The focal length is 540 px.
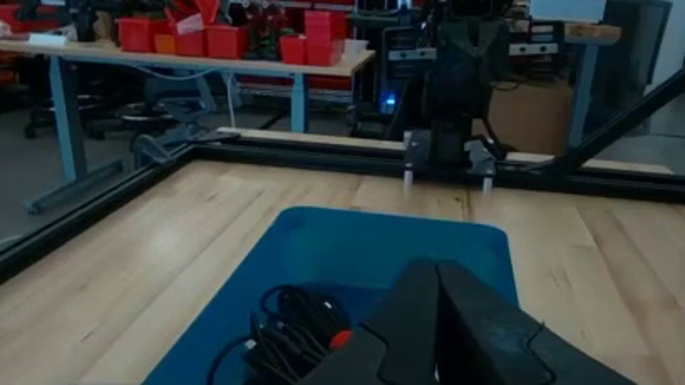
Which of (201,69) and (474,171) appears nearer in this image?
(474,171)

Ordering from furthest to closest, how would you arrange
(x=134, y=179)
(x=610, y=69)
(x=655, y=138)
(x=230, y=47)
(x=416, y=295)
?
(x=655, y=138) → (x=610, y=69) → (x=230, y=47) → (x=134, y=179) → (x=416, y=295)

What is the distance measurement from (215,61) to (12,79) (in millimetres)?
3086

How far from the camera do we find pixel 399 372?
0.062 meters

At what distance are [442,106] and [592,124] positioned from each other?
7.222 ft

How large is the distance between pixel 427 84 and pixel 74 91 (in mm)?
2673

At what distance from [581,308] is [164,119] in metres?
3.512

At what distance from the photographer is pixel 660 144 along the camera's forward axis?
10.987ft

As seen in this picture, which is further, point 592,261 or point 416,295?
point 592,261

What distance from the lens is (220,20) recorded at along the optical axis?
2346 millimetres

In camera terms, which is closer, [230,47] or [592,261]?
[592,261]

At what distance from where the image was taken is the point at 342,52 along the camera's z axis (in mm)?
2375

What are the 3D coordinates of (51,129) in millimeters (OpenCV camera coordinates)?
(-2076, -450, 4078)

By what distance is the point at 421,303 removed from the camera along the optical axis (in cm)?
8.2

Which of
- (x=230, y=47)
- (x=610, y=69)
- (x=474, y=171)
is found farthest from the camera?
(x=610, y=69)

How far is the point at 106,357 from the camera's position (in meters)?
0.380

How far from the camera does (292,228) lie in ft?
1.512

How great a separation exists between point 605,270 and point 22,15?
284.3cm

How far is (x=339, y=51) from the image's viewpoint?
7.536 feet

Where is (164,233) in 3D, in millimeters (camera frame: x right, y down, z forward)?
(-177, 42, 564)

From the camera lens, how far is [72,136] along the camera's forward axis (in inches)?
115.55

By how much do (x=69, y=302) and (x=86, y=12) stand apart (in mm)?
2532

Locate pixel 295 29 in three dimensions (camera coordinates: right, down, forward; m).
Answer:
(-0.193, -0.695, 2.340)
